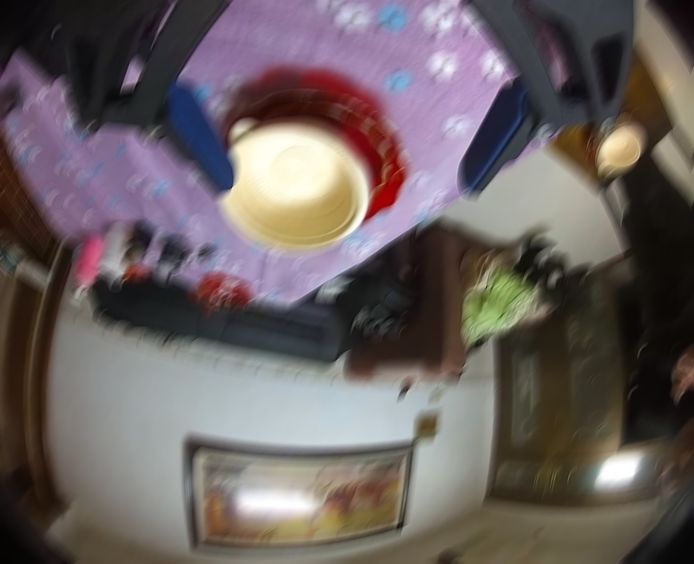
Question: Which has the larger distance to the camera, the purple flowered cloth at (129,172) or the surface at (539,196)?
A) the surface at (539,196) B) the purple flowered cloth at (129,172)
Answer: A) the surface at (539,196)

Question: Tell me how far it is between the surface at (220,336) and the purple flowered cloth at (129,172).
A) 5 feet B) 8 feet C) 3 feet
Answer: A) 5 feet

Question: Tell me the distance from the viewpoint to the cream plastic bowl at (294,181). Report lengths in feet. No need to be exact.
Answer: 1 foot

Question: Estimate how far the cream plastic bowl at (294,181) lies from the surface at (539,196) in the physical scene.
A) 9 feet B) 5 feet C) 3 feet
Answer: B) 5 feet

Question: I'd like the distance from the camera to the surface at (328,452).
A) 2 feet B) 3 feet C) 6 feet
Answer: C) 6 feet

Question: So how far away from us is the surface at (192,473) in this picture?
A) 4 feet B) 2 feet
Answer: A) 4 feet

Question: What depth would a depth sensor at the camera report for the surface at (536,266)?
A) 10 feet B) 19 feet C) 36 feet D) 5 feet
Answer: D) 5 feet

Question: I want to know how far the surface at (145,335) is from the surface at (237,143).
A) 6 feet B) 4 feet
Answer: A) 6 feet

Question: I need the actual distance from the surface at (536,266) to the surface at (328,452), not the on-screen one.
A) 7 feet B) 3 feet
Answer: A) 7 feet

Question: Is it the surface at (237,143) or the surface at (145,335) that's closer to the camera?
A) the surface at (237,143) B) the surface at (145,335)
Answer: A) the surface at (237,143)

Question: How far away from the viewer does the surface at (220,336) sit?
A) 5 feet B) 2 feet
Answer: A) 5 feet

